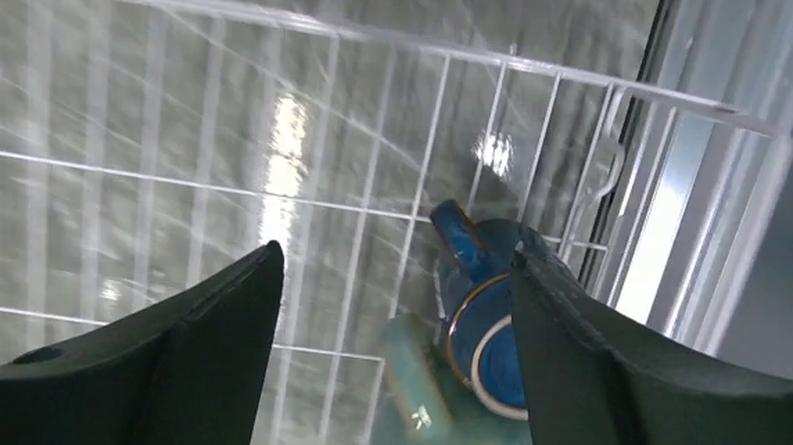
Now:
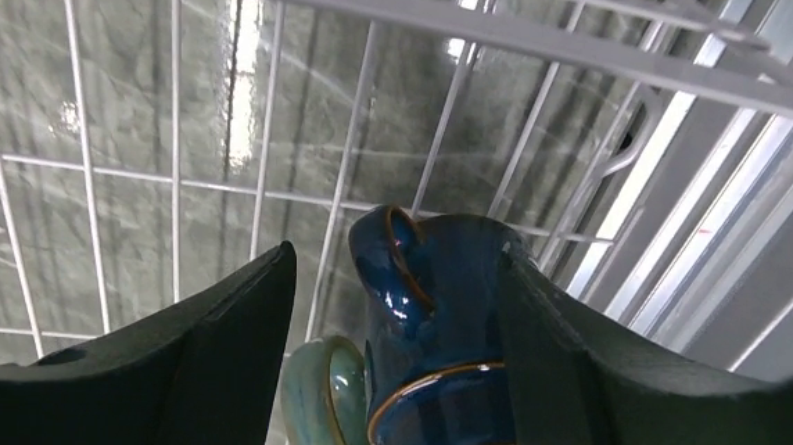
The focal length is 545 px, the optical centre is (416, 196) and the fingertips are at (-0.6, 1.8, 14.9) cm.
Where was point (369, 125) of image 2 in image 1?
[429, 183]
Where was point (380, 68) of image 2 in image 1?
[435, 142]
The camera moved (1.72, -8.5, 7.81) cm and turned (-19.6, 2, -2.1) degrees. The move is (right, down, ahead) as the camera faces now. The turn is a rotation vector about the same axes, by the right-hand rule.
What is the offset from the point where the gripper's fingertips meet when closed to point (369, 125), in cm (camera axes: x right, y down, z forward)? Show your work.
Same point in image 1: (429, 183)
Lens distortion: small
With the camera's turn undone = (429, 183) rotated by (19.6, -2, 2.1) degrees = (414, -13)
Parallax in y = -13 - 125 = -138 px
Pixels from centre = -13 - 196 = -209 px
Depth = (focal length * move down - pixels from centre * move ahead) / parallax = (545 * (-8.5) - (-209) * 7.81) / (-138) = (-4632.5 - (-1632.29)) / (-138) = -3000.21 / (-138) = 21.7 cm
Right of the camera = (x - centre x) * depth / focal length = (369 - 416) * 21.7 / 545 = -1.9 cm
Down from the camera = (y - centre y) * depth / focal length = (125 - 196) * 21.7 / 545 = -2.8 cm
From the fingertips = (right, down, depth) - fingertips = (-1.9, -2.8, 21.7) - (-0.6, 1.8, 14.9) = (-1.3, -4.6, 6.8) cm
Between the fingers? no
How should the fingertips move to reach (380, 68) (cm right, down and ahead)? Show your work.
Same point in image 1: (435, 142)
Lens distortion: small
With the camera's turn undone = (435, 142) rotated by (19.6, -2, 2.1) degrees = (423, -61)
Parallax in y = -61 - 68 = -129 px
Pixels from centre = -61 - 196 = -257 px
Depth = (focal length * move down - pixels from centre * move ahead) / parallax = (545 * (-8.5) - (-257) * 7.81) / (-129) = (-4632.5 - (-2007.17)) / (-129) = -2625.33 / (-129) = 20.4 cm
Right of the camera = (x - centre x) * depth / focal length = (380 - 416) * 20.4 / 545 = -1.3 cm
Down from the camera = (y - centre y) * depth / focal length = (68 - 196) * 20.4 / 545 = -4.8 cm
From the fingertips = (right, down, depth) - fingertips = (-1.3, -4.8, 20.4) - (-0.6, 1.8, 14.9) = (-0.7, -6.6, 5.5) cm
Between the fingers? no
